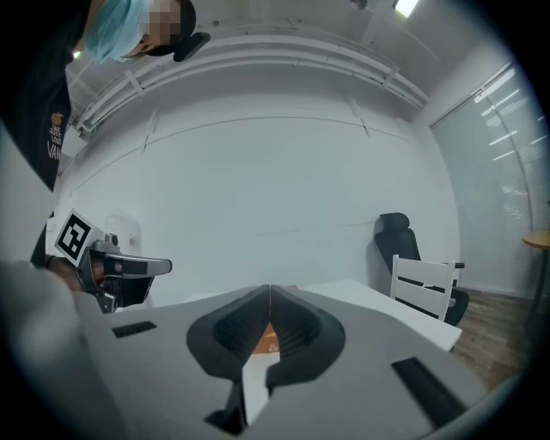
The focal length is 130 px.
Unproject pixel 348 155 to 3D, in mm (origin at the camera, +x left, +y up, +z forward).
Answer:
(-668, 575, 1037)

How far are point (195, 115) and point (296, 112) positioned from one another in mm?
1094

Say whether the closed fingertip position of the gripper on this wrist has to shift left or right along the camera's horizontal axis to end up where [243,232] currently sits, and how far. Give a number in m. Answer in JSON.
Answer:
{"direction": "left", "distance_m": 0.223}

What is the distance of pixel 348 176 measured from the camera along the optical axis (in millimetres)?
1004

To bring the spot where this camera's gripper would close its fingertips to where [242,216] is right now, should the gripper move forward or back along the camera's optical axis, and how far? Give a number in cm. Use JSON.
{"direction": "forward", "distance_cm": 81.8}

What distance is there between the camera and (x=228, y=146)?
100.7cm

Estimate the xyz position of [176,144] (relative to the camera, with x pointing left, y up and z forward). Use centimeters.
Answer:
(98.7, 73.3, 100.3)

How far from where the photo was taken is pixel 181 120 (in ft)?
3.456

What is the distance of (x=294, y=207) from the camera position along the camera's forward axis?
37.24 inches

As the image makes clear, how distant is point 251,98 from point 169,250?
1.708 metres

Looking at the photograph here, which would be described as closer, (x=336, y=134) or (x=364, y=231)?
(x=364, y=231)

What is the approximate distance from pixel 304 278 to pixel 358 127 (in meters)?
1.609

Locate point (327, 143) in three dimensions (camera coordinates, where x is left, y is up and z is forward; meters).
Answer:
(-0.475, 0.681, 1.046)

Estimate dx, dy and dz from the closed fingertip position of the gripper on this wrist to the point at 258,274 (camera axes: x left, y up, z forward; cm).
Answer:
(11.7, -34.3, 76.0)

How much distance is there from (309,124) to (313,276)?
1.350 m

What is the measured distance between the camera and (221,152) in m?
0.997

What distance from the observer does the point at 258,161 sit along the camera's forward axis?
39.04 inches

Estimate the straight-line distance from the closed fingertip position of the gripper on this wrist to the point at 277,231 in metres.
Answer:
0.811

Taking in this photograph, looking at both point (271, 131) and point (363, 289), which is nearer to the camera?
point (363, 289)

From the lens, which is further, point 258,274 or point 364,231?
point 364,231

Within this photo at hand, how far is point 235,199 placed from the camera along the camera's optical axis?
94.0 cm

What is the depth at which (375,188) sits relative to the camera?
1002mm

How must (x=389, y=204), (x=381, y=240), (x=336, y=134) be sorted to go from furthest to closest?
(x=336, y=134) > (x=389, y=204) > (x=381, y=240)

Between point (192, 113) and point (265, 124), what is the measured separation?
876mm

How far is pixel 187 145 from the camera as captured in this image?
3.289ft

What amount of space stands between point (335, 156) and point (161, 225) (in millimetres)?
1615

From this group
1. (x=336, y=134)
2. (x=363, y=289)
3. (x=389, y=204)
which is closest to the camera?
(x=363, y=289)
